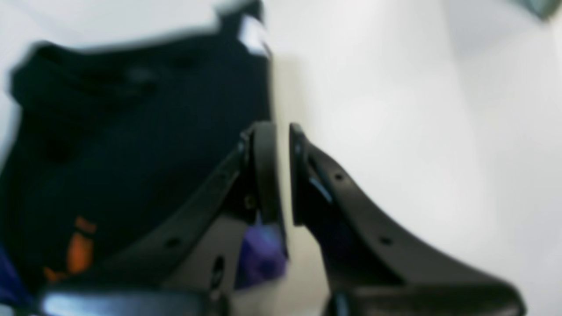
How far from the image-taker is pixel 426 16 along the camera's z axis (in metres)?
0.257

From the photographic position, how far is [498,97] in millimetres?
215

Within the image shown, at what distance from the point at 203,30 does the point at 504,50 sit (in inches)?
12.09

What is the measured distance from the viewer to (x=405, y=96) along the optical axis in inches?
8.63

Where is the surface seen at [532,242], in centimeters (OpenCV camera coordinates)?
(18.1, 6.1, 17.0)

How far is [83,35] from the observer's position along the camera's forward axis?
258mm

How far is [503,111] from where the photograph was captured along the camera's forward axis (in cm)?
21.0

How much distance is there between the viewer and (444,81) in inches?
8.82

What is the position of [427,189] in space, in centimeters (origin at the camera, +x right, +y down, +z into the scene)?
(11.3, 2.4, 18.7)

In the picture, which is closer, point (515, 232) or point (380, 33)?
point (515, 232)

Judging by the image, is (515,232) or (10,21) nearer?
(515,232)

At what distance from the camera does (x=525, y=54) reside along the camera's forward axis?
0.235 meters

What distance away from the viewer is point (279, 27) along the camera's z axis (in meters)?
0.256

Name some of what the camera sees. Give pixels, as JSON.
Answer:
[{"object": "black fabric", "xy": [131, 145]}]

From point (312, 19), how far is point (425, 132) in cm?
16.6

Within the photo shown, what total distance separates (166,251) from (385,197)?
170 millimetres

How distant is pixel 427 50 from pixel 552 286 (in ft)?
0.702
